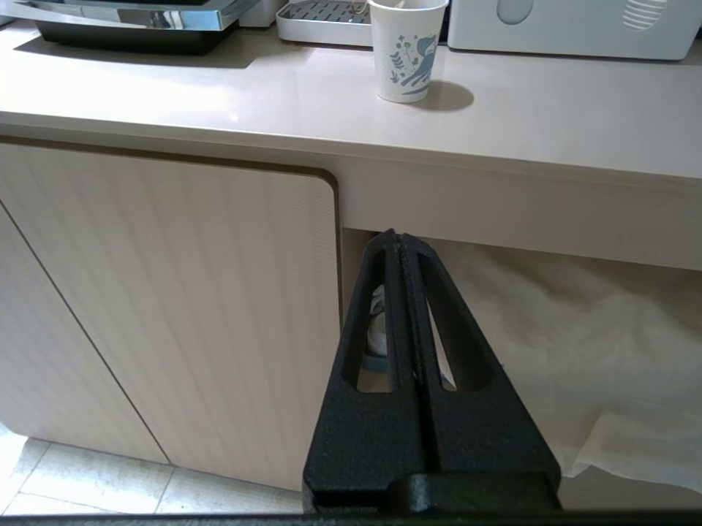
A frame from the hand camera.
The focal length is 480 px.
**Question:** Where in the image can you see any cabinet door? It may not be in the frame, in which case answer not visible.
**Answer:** (x=144, y=307)

